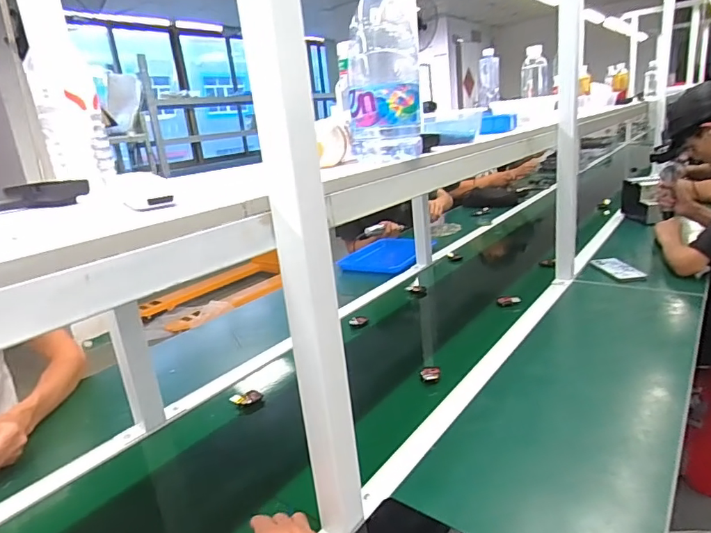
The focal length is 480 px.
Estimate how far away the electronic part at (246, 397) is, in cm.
89.4
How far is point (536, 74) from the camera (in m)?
1.314
